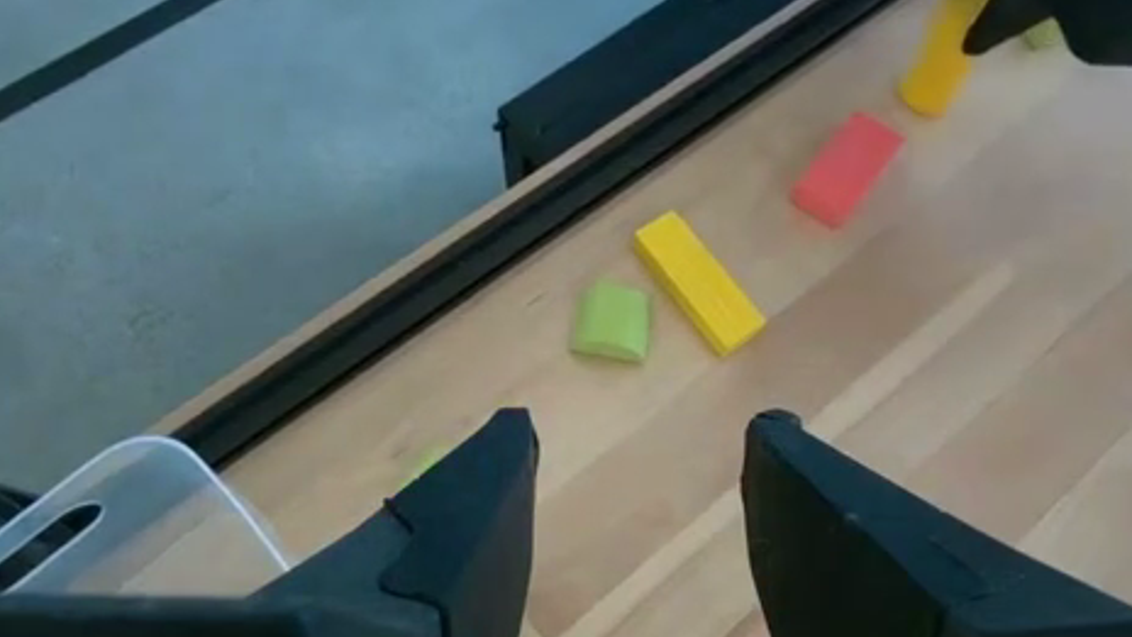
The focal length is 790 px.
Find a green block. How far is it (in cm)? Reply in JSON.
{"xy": [611, 320], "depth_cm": 36.3}
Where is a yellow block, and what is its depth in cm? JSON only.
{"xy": [698, 279], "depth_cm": 37.5}
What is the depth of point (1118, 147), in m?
0.423
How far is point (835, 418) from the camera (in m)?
0.360
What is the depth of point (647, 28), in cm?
90.7
